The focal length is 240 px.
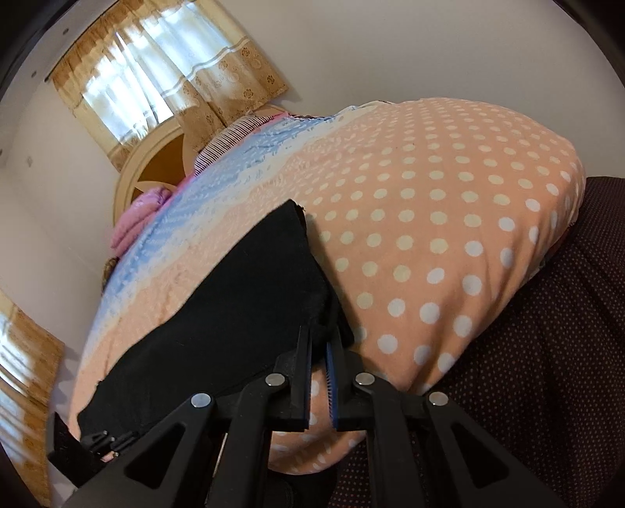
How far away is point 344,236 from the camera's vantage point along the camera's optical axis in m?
0.18

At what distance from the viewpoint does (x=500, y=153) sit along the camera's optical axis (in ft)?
0.44

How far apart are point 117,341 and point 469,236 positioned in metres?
0.76

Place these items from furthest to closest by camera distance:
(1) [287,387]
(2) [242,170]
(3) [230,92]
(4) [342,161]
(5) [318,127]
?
1. (3) [230,92]
2. (2) [242,170]
3. (5) [318,127]
4. (4) [342,161]
5. (1) [287,387]

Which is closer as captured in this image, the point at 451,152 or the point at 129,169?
the point at 451,152

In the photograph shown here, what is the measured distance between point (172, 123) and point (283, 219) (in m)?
1.92

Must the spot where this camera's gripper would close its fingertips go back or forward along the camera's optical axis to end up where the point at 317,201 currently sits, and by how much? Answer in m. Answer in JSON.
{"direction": "forward", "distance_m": 0.104}

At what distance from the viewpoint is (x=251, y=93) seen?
56.59 inches

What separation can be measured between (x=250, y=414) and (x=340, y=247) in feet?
0.46

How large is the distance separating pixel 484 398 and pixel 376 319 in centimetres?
9.7

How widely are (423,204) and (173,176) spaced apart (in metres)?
2.04

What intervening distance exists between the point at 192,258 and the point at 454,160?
46.0 centimetres

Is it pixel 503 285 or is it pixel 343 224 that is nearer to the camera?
pixel 503 285

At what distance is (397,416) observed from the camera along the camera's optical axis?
0.199 feet

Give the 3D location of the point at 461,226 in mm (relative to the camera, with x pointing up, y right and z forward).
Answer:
(27, 91, 128)

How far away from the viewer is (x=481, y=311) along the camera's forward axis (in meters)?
0.11

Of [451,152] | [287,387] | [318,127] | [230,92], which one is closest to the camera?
[287,387]

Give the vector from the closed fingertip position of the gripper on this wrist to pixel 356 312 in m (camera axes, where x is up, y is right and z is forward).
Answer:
(0.011, 0.025, 0.017)

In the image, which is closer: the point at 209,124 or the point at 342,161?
the point at 342,161

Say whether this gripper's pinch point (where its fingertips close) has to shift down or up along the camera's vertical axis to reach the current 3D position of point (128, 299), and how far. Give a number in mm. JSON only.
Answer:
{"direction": "down", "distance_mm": 61}

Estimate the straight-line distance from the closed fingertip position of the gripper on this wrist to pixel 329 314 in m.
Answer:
0.01

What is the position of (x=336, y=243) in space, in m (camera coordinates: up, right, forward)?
(0.020, 0.017, 0.185)

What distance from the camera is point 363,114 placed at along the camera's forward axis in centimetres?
42.1

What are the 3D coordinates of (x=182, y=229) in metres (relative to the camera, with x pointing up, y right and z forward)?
(0.127, -0.413, 0.670)

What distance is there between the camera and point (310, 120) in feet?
2.65

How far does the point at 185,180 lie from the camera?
5.169 ft

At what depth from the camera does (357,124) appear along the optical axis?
374 mm
